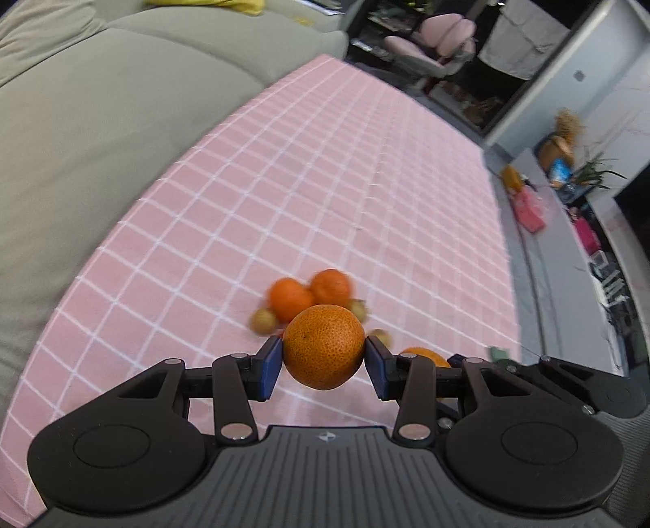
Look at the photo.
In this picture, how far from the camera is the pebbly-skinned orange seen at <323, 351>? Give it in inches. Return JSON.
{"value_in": 5.2}
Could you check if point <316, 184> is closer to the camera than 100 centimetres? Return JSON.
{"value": true}
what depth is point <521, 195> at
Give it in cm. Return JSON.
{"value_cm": 178.2}
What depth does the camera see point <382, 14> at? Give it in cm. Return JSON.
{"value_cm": 182.5}
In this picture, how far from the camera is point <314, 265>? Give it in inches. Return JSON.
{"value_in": 13.4}
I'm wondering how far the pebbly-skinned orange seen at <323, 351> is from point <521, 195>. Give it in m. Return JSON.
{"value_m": 2.225}
